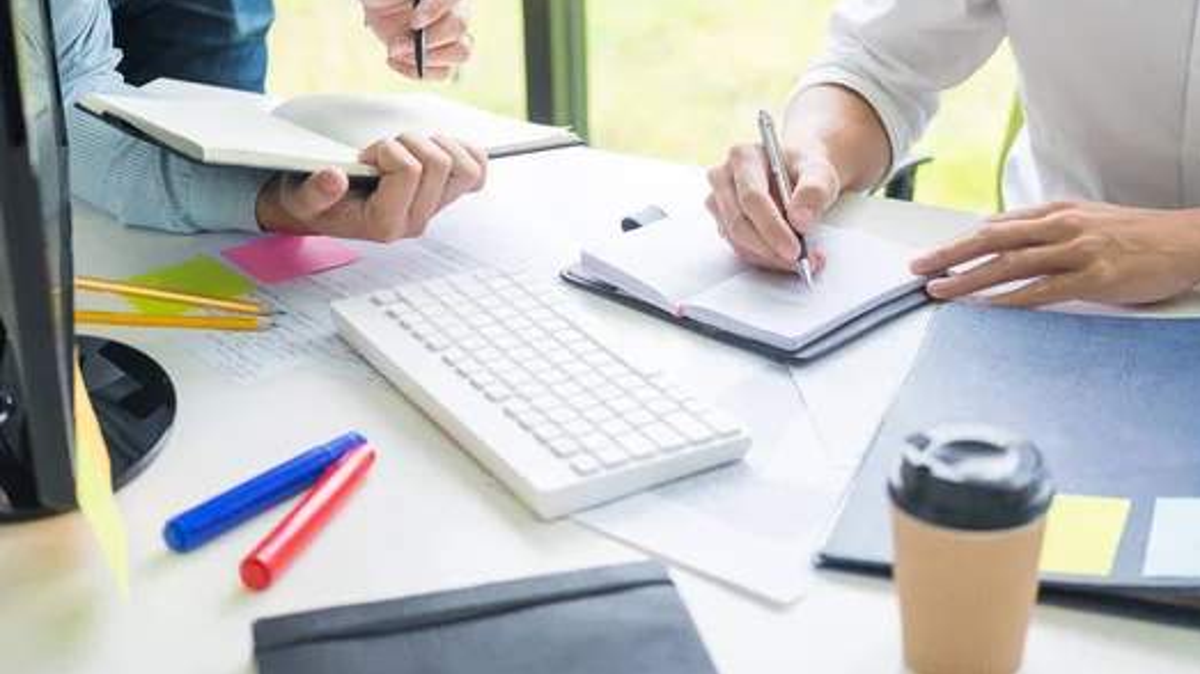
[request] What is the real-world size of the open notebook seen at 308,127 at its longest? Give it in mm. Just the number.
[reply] 361
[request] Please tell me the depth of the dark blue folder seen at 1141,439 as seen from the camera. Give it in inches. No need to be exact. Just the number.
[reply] 53
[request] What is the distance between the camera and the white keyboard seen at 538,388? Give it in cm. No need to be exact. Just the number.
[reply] 141
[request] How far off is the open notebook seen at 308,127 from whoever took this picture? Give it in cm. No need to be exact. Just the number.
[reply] 171
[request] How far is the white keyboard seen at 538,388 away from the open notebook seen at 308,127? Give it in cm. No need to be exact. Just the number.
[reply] 40
